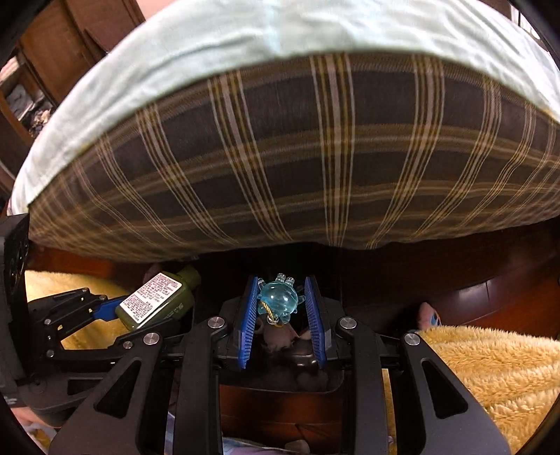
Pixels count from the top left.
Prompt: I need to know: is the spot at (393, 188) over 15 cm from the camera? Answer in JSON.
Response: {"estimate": false}

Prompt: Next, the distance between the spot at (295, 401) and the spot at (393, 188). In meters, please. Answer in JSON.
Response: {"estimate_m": 0.460}

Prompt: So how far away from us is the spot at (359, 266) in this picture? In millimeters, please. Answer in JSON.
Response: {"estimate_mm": 411}

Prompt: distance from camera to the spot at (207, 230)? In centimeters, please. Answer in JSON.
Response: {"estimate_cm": 13.9}

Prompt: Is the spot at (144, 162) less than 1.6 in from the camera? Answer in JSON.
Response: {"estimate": false}

